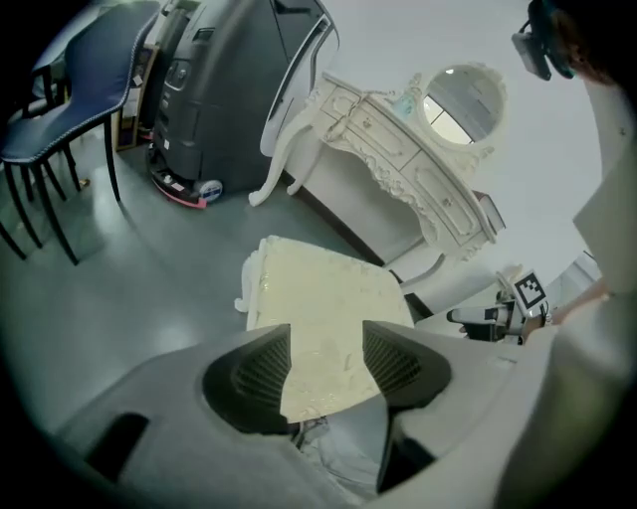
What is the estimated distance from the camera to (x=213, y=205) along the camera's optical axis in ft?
2.110

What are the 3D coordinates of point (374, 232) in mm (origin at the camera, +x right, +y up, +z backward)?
(371, 145, -1035)

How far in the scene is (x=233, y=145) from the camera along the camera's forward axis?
0.518m

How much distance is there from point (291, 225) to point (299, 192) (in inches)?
14.02

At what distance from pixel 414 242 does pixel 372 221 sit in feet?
1.063

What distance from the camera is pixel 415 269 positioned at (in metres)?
1.043

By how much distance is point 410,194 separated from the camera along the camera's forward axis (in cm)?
49.2

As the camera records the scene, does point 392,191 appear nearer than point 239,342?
No

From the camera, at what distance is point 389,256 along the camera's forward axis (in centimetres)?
107.7

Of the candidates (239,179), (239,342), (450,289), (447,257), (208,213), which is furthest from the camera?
(450,289)

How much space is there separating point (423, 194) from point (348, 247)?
706mm

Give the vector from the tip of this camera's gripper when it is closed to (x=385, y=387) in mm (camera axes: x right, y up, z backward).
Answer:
(39, -48, 24)

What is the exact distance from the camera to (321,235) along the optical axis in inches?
40.25

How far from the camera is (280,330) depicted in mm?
100

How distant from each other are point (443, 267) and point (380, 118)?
0.649m

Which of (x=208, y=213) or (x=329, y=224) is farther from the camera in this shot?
(x=329, y=224)

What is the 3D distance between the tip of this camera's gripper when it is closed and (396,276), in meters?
1.195

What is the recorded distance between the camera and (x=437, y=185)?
0.435m

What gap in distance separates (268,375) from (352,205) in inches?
40.96

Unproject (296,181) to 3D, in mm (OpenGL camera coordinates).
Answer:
(-187, 503, -996)

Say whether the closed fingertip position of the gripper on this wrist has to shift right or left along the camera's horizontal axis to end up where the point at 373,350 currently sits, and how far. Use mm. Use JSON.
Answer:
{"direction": "right", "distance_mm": 32}

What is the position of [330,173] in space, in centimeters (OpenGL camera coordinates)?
(5.6, 54.0, -95.7)

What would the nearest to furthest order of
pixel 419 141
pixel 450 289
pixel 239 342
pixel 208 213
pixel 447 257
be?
1. pixel 239 342
2. pixel 419 141
3. pixel 447 257
4. pixel 208 213
5. pixel 450 289

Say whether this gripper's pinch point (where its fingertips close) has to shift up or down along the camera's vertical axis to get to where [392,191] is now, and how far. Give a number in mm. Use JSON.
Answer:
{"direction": "up", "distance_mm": 284}

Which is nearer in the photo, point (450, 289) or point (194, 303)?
point (194, 303)

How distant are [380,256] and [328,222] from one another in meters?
0.477

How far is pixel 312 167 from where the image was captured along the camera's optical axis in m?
0.932
